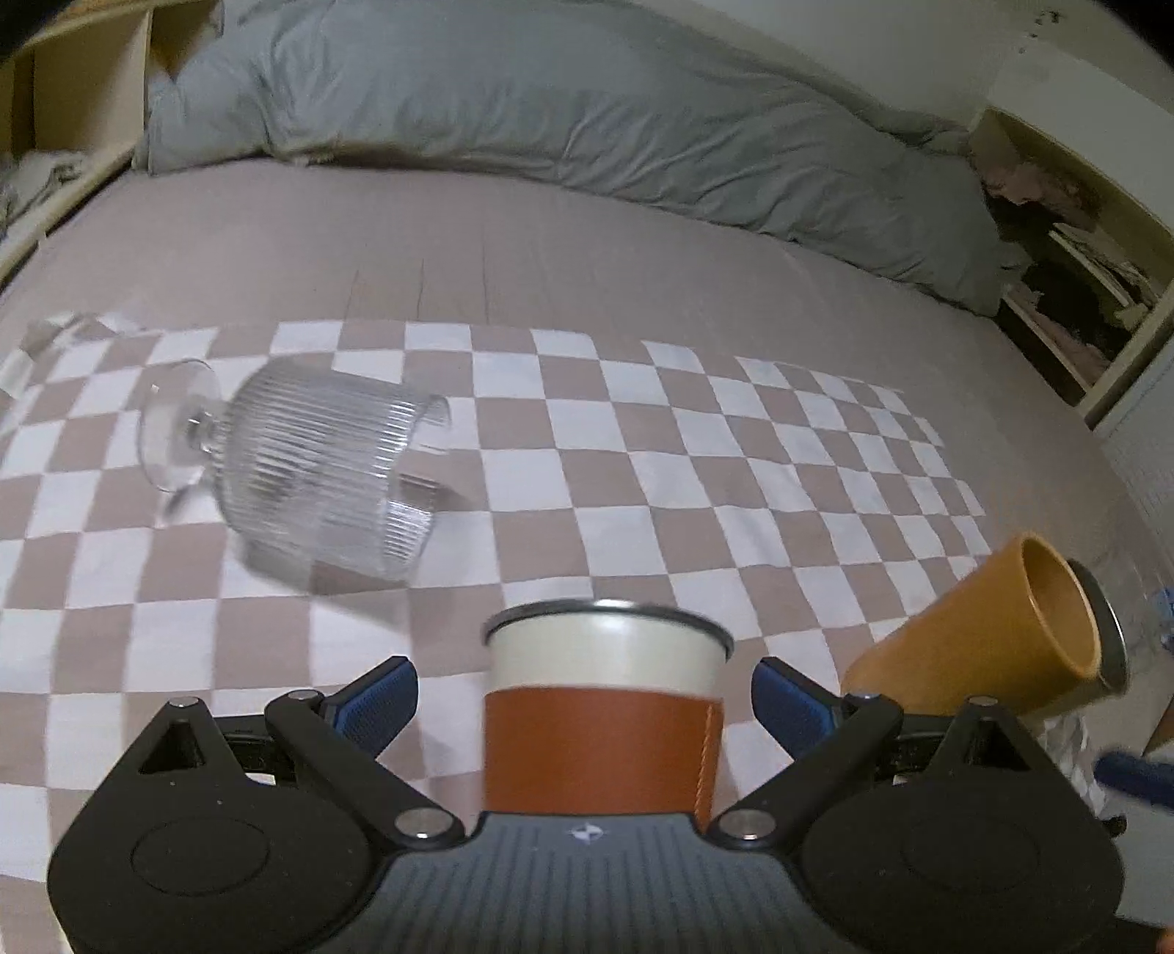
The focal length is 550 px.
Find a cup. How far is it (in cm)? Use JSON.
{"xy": [601, 704], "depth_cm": 13.3}
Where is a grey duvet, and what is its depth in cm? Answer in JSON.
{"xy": [605, 97], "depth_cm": 66.1}
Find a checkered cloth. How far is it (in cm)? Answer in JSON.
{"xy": [780, 501], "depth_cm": 31.1}
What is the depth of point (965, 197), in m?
0.98
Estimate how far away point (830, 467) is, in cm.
34.8
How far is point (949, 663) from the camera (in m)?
0.18
